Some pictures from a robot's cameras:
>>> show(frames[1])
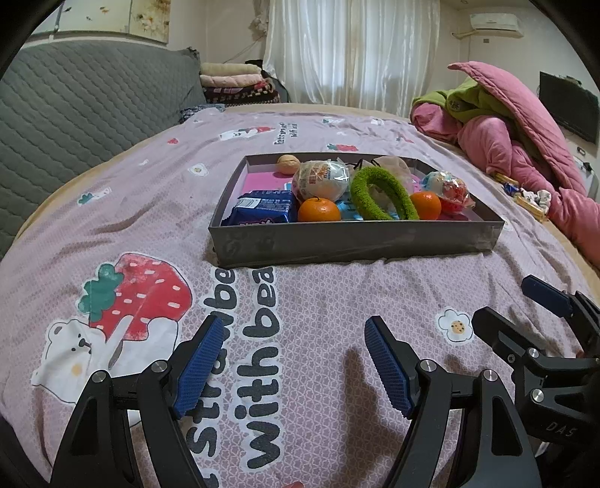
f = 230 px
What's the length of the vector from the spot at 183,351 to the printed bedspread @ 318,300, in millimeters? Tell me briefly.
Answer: Roughly 100 mm.
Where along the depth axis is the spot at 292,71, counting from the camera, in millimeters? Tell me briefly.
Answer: Depth: 1997 mm.
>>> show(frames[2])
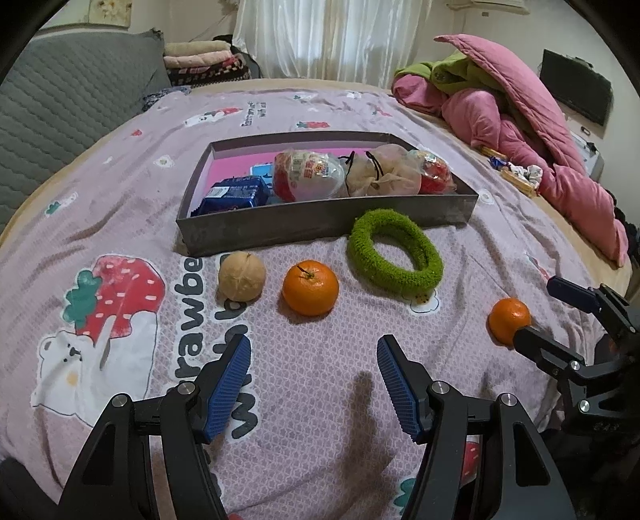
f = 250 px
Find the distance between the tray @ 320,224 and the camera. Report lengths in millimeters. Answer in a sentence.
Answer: The depth is 202 mm.
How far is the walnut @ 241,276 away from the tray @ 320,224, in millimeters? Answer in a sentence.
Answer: The distance is about 83 mm.
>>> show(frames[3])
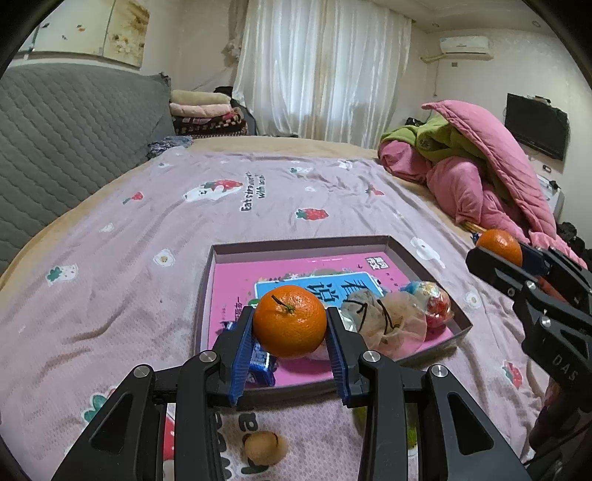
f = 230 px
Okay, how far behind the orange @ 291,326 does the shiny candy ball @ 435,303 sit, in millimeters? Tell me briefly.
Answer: 120 mm behind.
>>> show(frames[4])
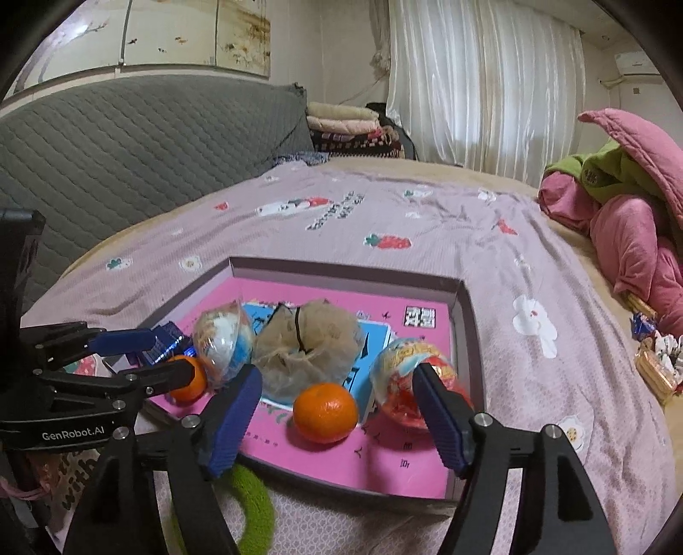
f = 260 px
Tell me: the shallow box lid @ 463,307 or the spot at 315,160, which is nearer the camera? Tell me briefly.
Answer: The shallow box lid @ 463,307, by the look of it.
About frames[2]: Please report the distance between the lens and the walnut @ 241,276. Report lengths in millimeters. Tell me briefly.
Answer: 153 mm, roughly.
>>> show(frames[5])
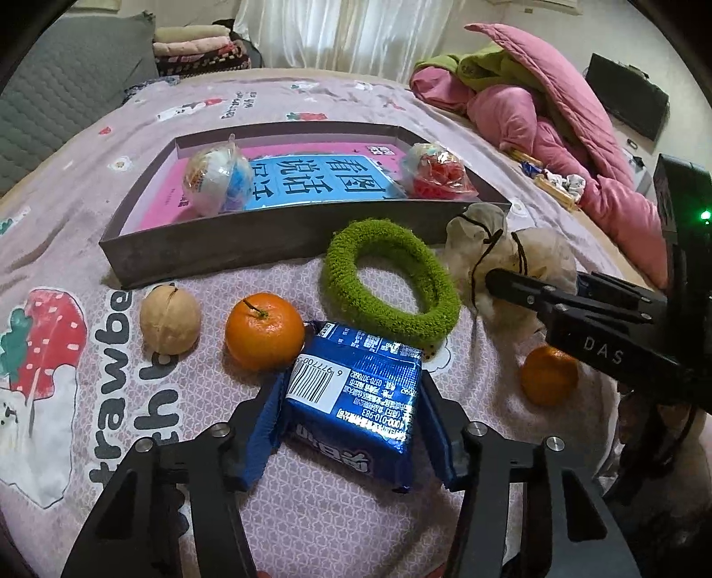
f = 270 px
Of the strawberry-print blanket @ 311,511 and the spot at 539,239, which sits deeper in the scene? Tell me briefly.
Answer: Farther: the spot at 539,239
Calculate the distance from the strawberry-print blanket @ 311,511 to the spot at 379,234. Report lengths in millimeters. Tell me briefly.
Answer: Around 144 mm, point to point.
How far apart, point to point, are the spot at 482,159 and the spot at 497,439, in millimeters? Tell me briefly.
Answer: Best guess: 477 mm.
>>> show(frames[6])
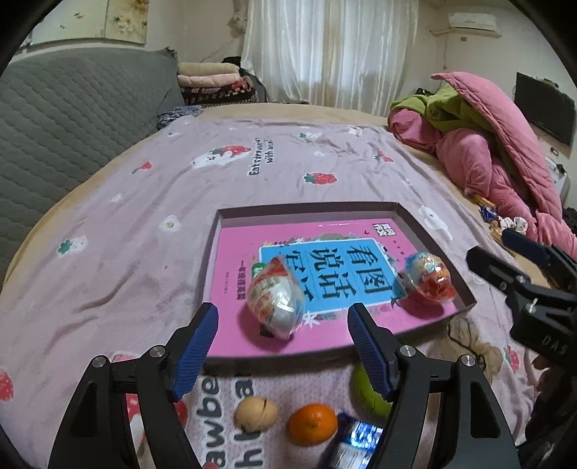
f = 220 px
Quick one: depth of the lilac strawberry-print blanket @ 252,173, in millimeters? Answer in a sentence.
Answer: The camera is 468 mm from the lilac strawberry-print blanket @ 252,173.
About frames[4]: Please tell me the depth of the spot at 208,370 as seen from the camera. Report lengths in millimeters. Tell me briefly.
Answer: Somewhere near 169 mm.
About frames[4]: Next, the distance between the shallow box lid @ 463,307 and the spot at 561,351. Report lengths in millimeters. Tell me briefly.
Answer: Looks like 128 mm.
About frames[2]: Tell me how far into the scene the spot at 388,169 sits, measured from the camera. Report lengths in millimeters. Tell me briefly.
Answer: Looks like 219 mm.
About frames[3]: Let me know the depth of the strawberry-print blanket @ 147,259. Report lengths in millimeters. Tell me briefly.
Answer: Roughly 306 mm.
